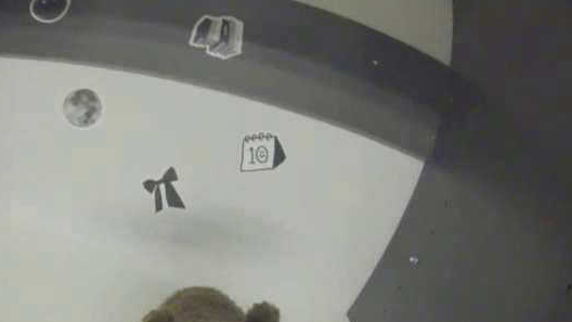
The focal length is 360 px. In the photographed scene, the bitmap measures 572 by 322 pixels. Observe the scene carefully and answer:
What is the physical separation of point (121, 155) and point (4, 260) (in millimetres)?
159

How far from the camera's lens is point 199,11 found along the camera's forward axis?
27.9cm

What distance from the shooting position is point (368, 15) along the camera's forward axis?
30.4cm

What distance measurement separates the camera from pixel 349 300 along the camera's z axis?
0.355 meters

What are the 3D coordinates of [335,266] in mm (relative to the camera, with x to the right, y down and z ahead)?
(56, 117, 345)

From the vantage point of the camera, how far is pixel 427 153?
336 millimetres

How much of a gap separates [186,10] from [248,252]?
0.860 ft

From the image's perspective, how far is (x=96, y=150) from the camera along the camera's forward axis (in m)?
0.283

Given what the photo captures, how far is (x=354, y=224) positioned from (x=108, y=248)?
0.818 ft

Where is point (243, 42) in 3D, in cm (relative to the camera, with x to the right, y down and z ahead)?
(-2.8, -11.8, 29.1)

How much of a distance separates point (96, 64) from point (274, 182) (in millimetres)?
201

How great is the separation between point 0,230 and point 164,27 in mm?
286

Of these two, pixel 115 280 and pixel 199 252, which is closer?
pixel 115 280

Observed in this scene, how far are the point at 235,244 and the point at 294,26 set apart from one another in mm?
238

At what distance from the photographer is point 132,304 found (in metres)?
0.239

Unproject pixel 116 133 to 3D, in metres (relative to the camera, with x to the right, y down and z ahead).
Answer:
(-0.148, -0.032, 0.284)

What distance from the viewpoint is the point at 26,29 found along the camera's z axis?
247mm

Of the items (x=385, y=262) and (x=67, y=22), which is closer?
(x=67, y=22)

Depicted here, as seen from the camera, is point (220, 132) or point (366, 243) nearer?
point (220, 132)

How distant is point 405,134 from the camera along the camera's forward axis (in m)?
0.331

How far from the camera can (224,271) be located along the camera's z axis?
1.073ft
